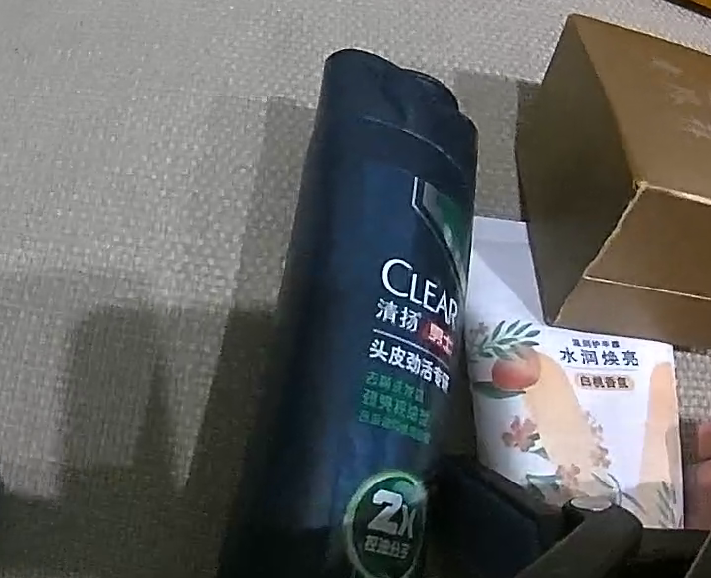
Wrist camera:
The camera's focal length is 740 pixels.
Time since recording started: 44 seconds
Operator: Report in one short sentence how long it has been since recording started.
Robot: It has been 44 seconds since recording started.
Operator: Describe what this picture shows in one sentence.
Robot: A dark Clear shampoo bottle, a white packet with a peach design and a gold box are on a light woven fabric surface, with part of a dark gripper at the bottom edge.
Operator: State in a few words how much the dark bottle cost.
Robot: Can't tell from the photo.
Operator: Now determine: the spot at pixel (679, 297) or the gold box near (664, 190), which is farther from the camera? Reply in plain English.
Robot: The spot at pixel (679, 297), by depth.
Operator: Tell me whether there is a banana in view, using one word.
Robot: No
